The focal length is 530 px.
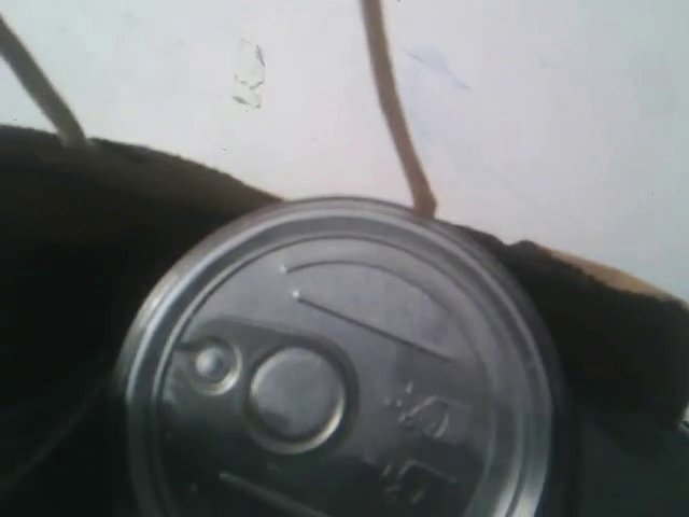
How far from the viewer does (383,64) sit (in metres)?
0.381

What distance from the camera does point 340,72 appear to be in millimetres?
367

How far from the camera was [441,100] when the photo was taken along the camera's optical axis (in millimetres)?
387

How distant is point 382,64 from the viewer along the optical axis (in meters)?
0.381

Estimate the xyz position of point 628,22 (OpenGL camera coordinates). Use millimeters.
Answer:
(211, 157, -397)

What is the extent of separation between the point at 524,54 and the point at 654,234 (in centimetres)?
15.7

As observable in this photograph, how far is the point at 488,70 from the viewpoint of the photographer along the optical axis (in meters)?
0.392

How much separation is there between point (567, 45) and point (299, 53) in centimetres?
19.7

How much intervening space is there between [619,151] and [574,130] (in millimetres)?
34

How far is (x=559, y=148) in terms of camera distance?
38.1 cm

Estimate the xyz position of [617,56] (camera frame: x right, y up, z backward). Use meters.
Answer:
(0.201, 0.130, -0.392)

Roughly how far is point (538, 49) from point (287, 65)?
0.608ft

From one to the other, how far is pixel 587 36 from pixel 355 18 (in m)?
0.171

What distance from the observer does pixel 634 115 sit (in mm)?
384

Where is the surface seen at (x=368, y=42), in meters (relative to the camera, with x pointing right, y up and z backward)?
(0.018, 0.138, -0.382)

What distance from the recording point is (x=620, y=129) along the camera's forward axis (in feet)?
1.255

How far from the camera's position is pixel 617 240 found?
0.369 m

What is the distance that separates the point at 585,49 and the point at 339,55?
7.15 inches
